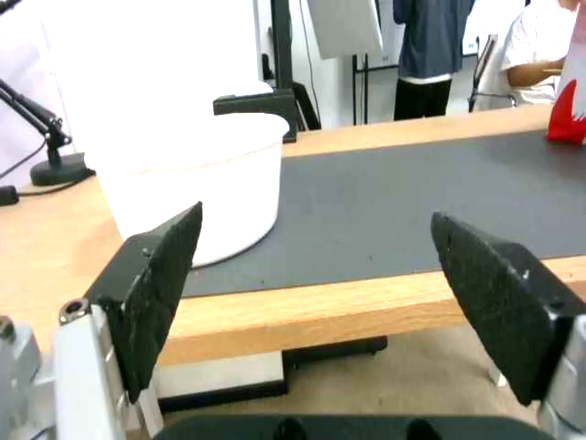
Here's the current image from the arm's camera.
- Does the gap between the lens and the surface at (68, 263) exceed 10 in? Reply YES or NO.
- YES
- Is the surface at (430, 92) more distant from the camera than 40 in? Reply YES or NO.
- YES
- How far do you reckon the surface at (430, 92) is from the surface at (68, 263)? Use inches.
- 87 in
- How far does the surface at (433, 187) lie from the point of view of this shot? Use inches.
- 17 in
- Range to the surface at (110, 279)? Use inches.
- 3 in
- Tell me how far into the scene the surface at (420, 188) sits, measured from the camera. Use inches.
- 17 in
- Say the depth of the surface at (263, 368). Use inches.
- 44 in
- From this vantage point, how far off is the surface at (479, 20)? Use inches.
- 109 in
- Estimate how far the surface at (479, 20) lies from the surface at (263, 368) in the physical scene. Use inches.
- 122 in
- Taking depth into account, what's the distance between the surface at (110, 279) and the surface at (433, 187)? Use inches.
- 18 in
